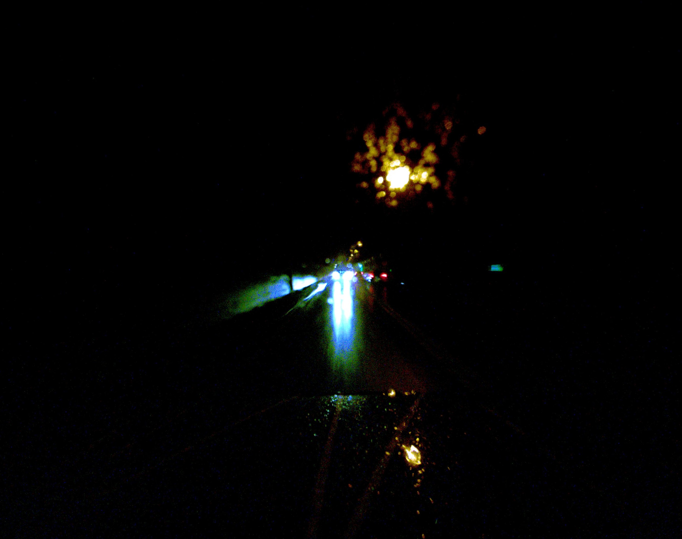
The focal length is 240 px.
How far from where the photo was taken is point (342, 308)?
399 inches

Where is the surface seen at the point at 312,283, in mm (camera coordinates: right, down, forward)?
(-3095, 1165, 24695)

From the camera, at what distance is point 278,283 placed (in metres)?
13.0

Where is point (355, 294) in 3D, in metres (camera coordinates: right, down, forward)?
(0.91, 1.47, 15.99)

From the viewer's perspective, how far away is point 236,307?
7.52 metres

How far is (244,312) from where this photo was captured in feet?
25.9

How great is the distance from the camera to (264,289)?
1038 cm

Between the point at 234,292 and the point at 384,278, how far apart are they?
16815mm

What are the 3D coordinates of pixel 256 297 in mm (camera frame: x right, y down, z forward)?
(-3358, 981, 9331)

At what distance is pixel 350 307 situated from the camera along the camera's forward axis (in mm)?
10314

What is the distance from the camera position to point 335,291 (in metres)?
18.6

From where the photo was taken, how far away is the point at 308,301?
42.9 ft

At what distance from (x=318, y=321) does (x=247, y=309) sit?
2558 millimetres

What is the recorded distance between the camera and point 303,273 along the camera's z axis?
20533mm
